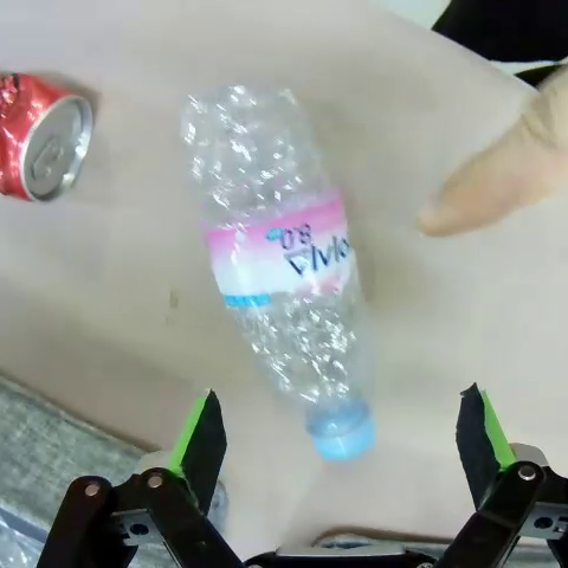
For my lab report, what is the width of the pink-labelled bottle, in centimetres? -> 5.5 centimeters
